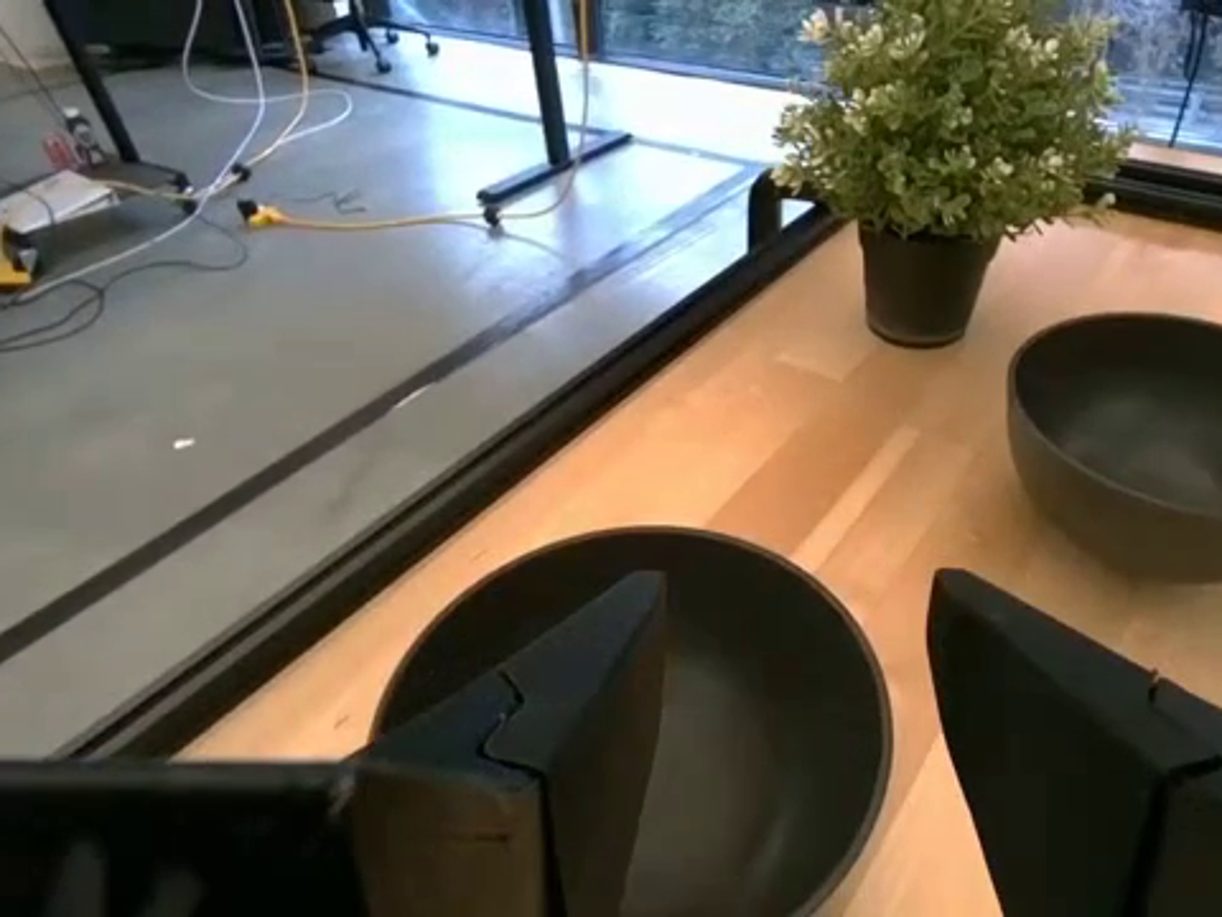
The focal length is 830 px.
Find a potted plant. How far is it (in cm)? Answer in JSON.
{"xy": [950, 138], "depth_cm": 41.0}
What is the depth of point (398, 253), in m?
2.582
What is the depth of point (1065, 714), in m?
0.070
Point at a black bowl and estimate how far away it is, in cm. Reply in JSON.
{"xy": [1205, 454], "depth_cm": 41.3}
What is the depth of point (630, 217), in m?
2.743
